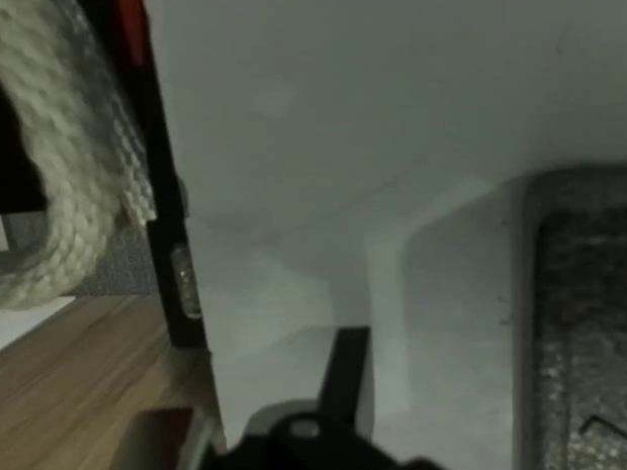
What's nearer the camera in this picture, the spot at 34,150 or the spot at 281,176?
spot at 281,176
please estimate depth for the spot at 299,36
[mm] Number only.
150
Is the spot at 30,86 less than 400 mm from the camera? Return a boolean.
True
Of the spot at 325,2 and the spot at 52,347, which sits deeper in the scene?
spot at 52,347
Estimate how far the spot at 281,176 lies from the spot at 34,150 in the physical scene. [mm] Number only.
65
